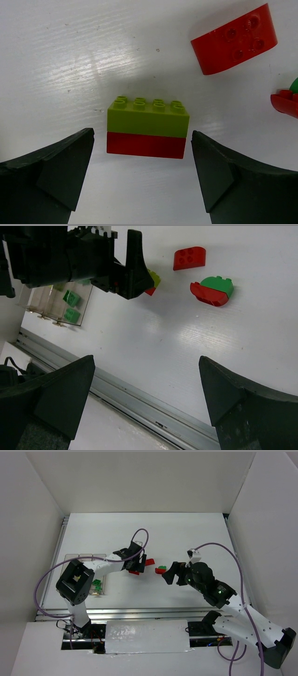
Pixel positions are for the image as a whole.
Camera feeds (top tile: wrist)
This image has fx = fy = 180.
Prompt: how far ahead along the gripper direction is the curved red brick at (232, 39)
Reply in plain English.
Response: Around 4.8 centimetres forward.

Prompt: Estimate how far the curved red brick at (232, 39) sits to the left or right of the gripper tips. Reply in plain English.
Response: Should be 6.9 centimetres right.

